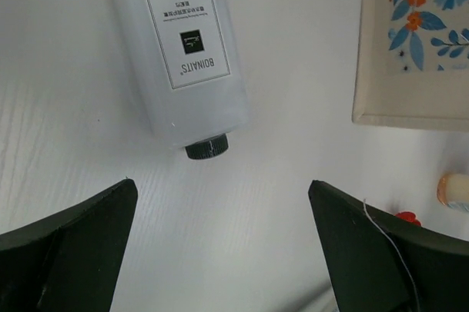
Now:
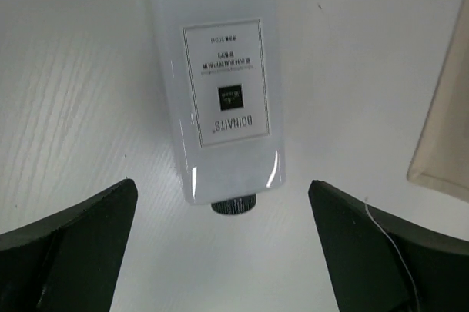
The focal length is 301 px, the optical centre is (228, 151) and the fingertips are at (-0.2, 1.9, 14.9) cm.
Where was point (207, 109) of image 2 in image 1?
[173, 53]
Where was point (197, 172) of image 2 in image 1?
[172, 114]
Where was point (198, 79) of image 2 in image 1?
[161, 26]
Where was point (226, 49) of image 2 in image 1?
out of view
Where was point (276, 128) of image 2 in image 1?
[235, 68]
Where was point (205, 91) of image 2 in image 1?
[169, 37]
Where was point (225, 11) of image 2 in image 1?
out of view
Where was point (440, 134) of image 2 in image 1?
[370, 76]
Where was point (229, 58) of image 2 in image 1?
[185, 6]
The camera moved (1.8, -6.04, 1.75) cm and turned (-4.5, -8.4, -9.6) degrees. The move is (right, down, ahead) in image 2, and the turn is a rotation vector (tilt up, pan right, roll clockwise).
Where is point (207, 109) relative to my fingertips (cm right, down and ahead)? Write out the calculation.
Same point in image 1: (173, 53)
Lens distortion: small
With the camera's turn undone = (173, 53) rotated by (4.5, 8.4, 9.6) degrees = (236, 23)
Disparity in y = 23 - 109 = -86 px
Pixels from centre = 23 - 151 = -128 px
Depth = (focal length * move down - pixels from centre * move ahead) / disparity = (301 * (-6.04) - (-128) * 1.75) / (-86) = (-1818.04 - (-224)) / (-86) = -1594.04 / (-86) = 18.5 cm
Right of the camera = (x - centre x) * depth / focal length = (207 - 228) * 18.5 / 301 = -1.3 cm
Down from the camera = (y - centre y) * depth / focal length = (109 - 151) * 18.5 / 301 = -2.6 cm
Offset = (right, down, depth) - fingertips = (-1.3, -2.6, 18.5) - (-0.2, 1.9, 14.9) = (-1.1, -4.5, 3.6) cm
Between the fingers? no
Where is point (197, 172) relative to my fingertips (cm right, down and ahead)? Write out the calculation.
Same point in image 1: (172, 114)
Lens distortion: small
With the camera's turn undone = (172, 114) rotated by (4.5, 8.4, 9.6) degrees = (225, 85)
Disparity in y = 85 - 172 = -87 px
Pixels from centre = 85 - 151 = -66 px
Depth = (focal length * move down - pixels from centre * move ahead) / disparity = (301 * (-6.04) - (-66) * 1.75) / (-87) = (-1818.04 - (-115.5)) / (-87) = -1702.54 / (-87) = 19.6 cm
Right of the camera = (x - centre x) * depth / focal length = (197 - 228) * 19.6 / 301 = -2.0 cm
Down from the camera = (y - centre y) * depth / focal length = (172 - 151) * 19.6 / 301 = 1.4 cm
Offset = (right, down, depth) - fingertips = (-2.0, 1.4, 19.6) - (-0.2, 1.9, 14.9) = (-1.8, -0.5, 4.7) cm
Between the fingers? no
